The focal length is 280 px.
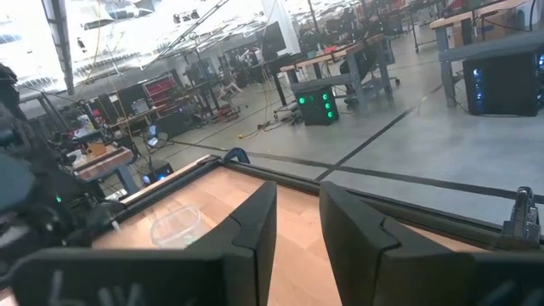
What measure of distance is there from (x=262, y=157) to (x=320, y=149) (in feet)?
2.44

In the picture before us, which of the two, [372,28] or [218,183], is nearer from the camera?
[218,183]

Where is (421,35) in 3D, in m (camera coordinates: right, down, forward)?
(2.194, -1.707, 3.979)

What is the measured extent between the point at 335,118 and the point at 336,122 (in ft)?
0.20

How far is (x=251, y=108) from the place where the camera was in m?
4.98

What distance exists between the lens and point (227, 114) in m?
5.01

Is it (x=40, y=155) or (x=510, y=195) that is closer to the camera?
(x=40, y=155)

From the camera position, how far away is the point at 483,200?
1499mm

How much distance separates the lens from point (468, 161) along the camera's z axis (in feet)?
6.12

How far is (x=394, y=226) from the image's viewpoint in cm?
6.8

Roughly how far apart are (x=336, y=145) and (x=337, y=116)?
2.895ft

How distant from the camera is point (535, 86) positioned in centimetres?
204.0

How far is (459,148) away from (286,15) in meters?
2.85

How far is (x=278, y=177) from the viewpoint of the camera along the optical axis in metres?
0.58

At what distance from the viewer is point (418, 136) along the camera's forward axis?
2436mm

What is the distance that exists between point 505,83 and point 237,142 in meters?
3.09

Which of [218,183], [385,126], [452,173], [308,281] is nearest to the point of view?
[308,281]

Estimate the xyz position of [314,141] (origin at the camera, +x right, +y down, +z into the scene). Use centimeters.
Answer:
(49.2, -11.9, 317.0)

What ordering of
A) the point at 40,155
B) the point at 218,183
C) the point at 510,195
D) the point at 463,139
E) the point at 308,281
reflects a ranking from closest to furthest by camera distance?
the point at 308,281 → the point at 40,155 → the point at 218,183 → the point at 510,195 → the point at 463,139

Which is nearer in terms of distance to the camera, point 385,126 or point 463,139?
point 463,139

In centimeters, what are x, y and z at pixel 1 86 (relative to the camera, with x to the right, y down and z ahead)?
(-44.3, -10.7, 44.5)

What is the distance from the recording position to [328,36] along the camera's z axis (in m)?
3.45

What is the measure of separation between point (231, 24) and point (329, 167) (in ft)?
11.03
